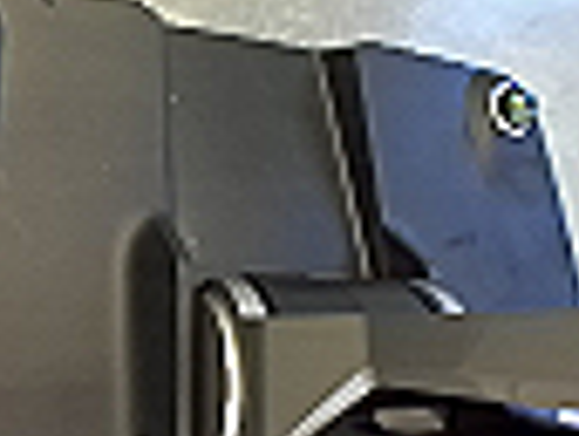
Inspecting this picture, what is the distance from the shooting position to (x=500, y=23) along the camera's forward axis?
109.2cm

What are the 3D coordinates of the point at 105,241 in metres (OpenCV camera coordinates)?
(-0.129, 0.017, 0.424)

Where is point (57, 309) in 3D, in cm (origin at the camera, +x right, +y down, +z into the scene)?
(-15.4, 6.1, 40.0)

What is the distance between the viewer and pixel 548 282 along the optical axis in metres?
0.622

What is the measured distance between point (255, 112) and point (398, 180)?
14.5 centimetres

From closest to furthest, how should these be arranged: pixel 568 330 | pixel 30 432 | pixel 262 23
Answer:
pixel 568 330, pixel 30 432, pixel 262 23

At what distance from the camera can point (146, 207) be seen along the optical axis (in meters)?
0.441

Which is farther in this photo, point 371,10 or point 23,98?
point 371,10

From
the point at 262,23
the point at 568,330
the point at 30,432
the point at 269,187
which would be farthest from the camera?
the point at 262,23

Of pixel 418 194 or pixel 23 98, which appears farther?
pixel 418 194

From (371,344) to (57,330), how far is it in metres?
0.215

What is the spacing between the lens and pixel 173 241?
417 millimetres

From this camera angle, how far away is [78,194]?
426mm

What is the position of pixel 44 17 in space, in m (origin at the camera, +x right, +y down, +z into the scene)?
(-0.186, -0.153, 0.450)

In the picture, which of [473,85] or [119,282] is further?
[473,85]

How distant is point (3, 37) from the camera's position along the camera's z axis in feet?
1.415

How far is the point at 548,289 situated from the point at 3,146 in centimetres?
50.4

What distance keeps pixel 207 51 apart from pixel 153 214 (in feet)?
0.662

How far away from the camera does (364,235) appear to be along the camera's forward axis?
562 millimetres

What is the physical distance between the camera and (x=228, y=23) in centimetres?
88.2

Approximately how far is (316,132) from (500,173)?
0.192 m

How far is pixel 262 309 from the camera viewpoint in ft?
1.216

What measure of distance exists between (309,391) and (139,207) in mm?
191
